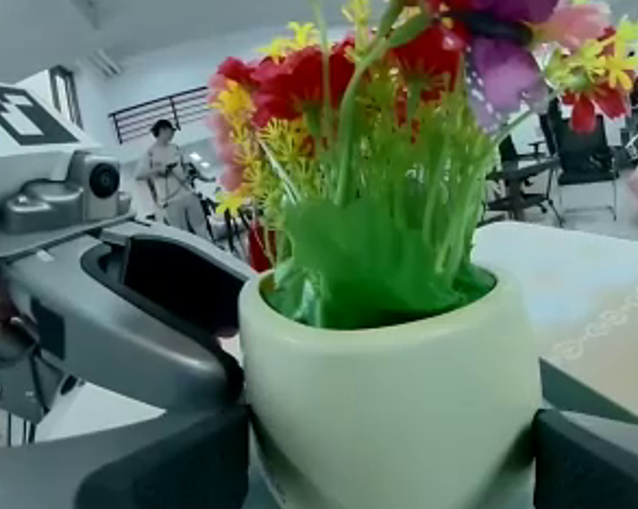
- the surface at (349,301)–the surface at (364,362) distance: 2.0 centimeters
- range to the surface at (632,362): 12.6 centimeters
- direct distance the surface at (414,410)–the surface at (390,442): 1.0 centimeters
- depth at the surface at (334,383): 6.7 centimeters
